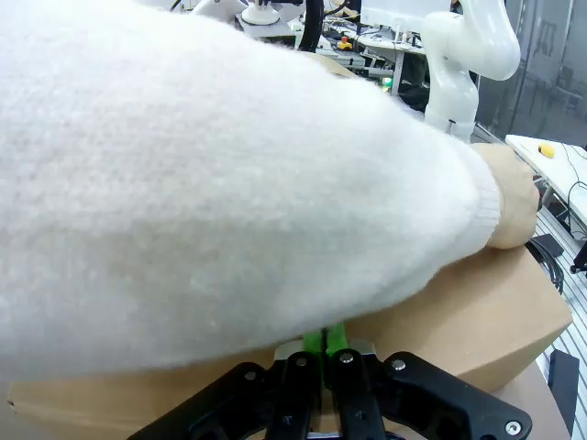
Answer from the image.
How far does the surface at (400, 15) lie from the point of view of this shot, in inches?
It's 69.7 in away.
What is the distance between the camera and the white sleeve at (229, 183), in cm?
It's 7.1 cm away.
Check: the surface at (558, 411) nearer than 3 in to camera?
No.
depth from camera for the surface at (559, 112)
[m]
The surface at (559, 112) sits about 2.137 m away.
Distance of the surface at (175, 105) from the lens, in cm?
Looks like 6.6 cm.
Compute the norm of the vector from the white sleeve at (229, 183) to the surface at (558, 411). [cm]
I get 34.6 cm.
